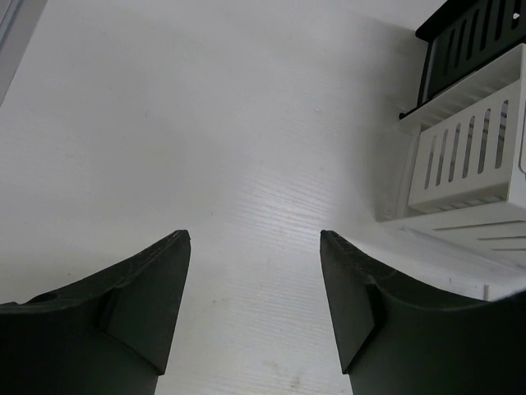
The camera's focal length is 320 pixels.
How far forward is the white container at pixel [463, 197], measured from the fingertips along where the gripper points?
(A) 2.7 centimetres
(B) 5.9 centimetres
(B) 5.9 centimetres
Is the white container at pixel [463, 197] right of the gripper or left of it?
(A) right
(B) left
(A) right
